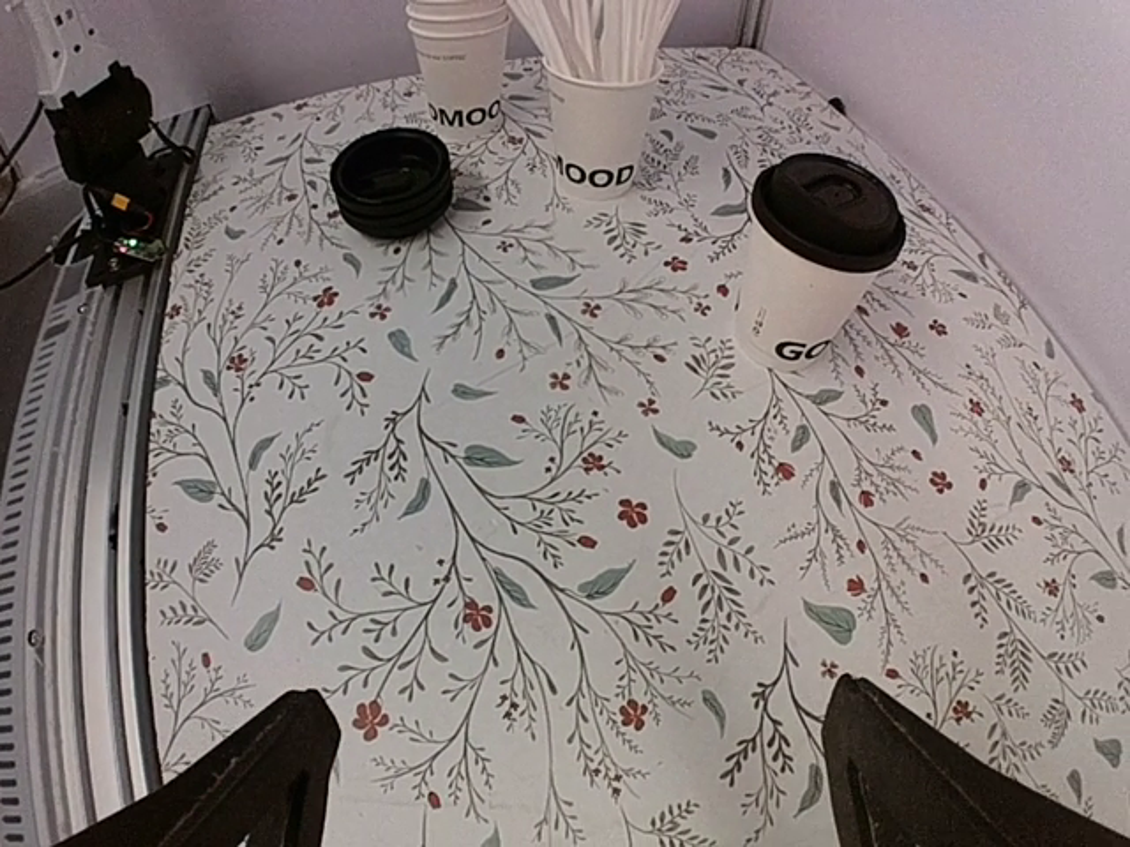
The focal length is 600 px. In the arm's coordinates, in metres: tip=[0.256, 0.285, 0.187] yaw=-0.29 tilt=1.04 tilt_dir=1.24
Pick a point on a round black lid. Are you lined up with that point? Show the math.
Round black lid: pixel (825, 207)
Spot straight below the gripper: (555, 759)
Gap right in the picture ≈ 0.136 m
Gap up in the picture ≈ 0.230 m
Picture right, in the arm's axes = (cos(yaw), sin(yaw)) = (cos(-0.29), sin(-0.29)) = (0.958, -0.286)
Picture up, in the arm's axes = (-sin(yaw), cos(yaw)) = (0.286, 0.958)
Move = gap right · picture right + gap up · picture up = 0.136 · (0.958, -0.286) + 0.230 · (0.286, 0.958) = (0.196, 0.181) m
Target = tip + move = (0.256, 0.285) + (0.196, 0.181) = (0.452, 0.466) m
Distance to move = √(0.196² + 0.181²) = 0.267 m
Lined up (within 0.02 m)? 0.267 ≥ 0.02, so no
